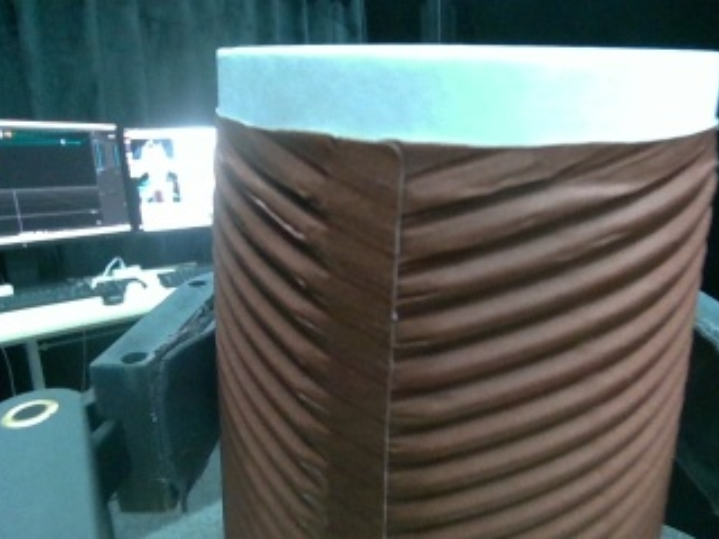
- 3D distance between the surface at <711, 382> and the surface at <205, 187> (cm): 180.8
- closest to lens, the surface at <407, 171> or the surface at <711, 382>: surface at <407, 171>
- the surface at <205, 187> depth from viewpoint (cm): 175.0
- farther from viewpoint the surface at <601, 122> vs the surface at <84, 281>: surface at <84, 281>
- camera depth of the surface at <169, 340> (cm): 7.5
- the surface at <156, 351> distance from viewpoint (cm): 7.2
